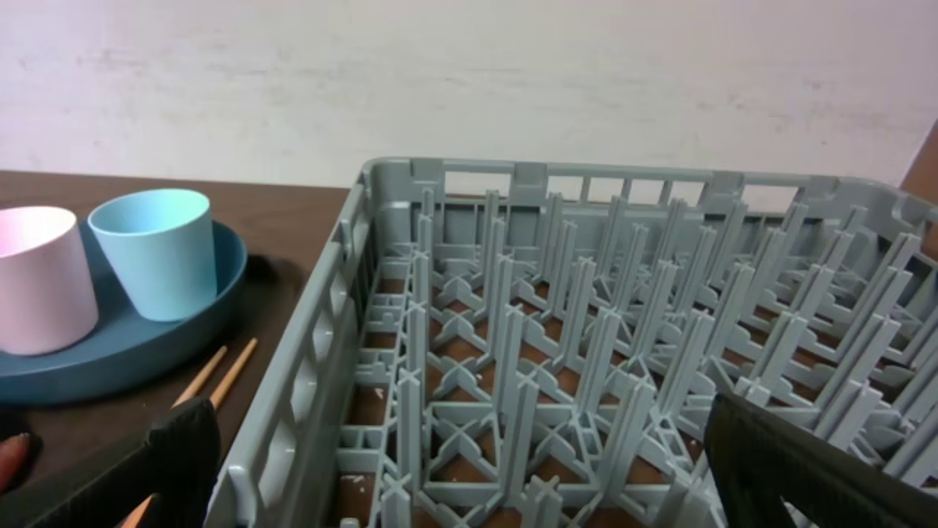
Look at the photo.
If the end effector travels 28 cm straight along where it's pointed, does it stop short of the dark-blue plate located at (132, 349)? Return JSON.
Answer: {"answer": false}
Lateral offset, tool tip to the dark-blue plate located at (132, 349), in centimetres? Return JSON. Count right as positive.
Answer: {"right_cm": -19.8}
